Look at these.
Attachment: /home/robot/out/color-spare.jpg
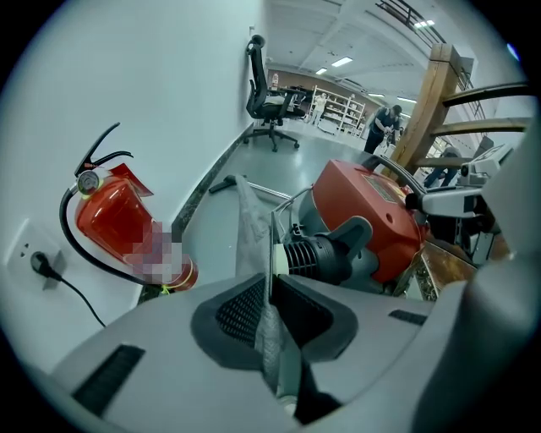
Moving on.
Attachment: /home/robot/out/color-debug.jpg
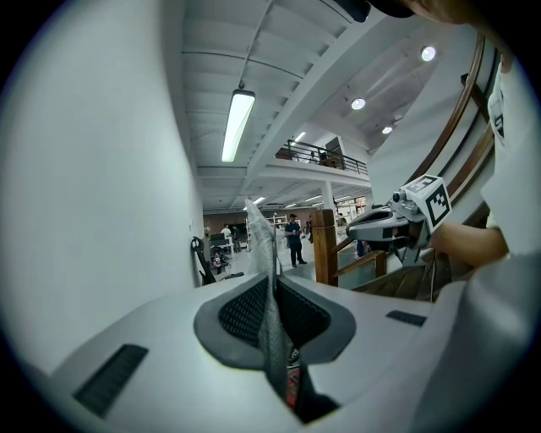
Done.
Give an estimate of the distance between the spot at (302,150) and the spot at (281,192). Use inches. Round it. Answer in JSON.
{"answer_in": 70}

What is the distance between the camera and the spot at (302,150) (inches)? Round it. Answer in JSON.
{"answer_in": 152}

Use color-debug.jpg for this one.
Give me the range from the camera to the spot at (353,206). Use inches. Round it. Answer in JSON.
{"answer_in": 196}

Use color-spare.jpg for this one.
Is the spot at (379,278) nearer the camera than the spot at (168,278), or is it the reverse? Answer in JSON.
{"answer": "spot at (379,278)"}

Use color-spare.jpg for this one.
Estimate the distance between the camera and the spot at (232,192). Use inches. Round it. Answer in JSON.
{"answer_in": 29}

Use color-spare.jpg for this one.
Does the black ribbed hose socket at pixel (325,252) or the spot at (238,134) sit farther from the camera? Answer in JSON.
{"answer": "spot at (238,134)"}

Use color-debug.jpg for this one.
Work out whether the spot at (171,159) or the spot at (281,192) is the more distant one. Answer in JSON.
{"answer": "spot at (281,192)"}

